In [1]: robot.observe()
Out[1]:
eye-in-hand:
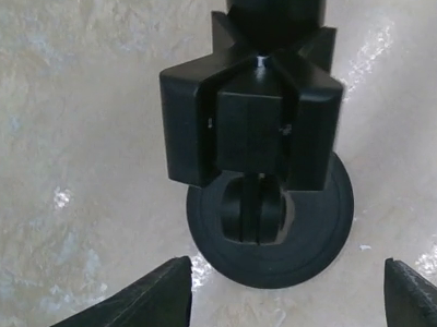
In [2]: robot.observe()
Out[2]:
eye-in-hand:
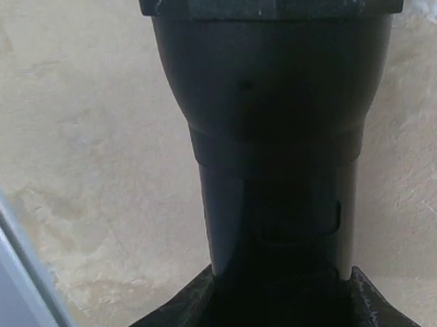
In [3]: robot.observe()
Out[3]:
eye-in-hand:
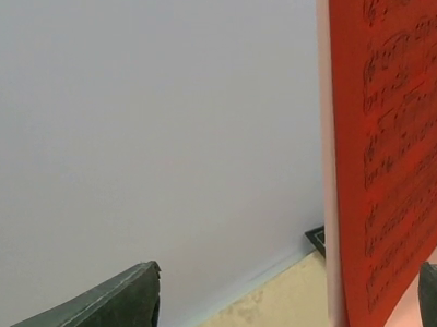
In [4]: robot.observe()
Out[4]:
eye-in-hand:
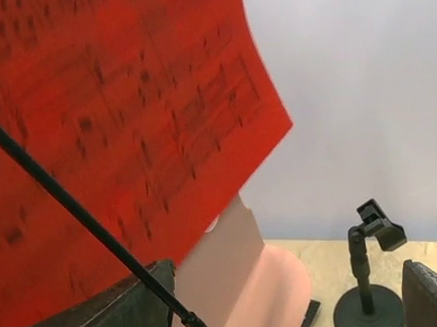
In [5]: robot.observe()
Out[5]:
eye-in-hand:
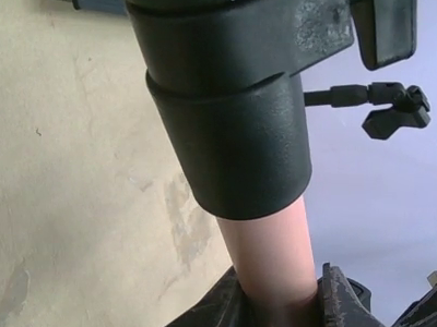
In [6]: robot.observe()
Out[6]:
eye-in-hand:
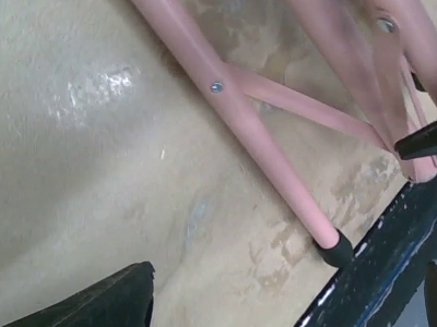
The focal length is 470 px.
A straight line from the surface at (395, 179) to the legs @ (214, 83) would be 20 cm long.
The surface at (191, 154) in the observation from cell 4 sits 20 cm from the camera.
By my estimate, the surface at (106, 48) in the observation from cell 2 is 14 cm from the camera.
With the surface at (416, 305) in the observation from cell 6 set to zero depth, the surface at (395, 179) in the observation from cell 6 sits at -7 cm.
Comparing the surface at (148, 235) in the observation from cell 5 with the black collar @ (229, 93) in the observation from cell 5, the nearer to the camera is the black collar @ (229, 93) in the observation from cell 5.
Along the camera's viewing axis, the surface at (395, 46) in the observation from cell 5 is 9 cm out.
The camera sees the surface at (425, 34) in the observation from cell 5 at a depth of 63 cm.
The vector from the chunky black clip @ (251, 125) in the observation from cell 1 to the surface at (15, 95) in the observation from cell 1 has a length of 28 cm.
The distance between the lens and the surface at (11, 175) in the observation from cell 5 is 23 cm.
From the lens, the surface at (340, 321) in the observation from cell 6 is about 32 cm away.
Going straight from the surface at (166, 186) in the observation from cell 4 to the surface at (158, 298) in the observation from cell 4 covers 6 cm.
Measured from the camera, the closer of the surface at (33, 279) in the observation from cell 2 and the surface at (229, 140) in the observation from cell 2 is the surface at (229, 140) in the observation from cell 2.
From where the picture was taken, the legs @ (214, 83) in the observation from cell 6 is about 19 cm away.
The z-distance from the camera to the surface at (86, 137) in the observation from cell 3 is 64 cm.
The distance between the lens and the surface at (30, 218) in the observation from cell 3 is 64 cm.
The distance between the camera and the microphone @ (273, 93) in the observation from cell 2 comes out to 8 cm.
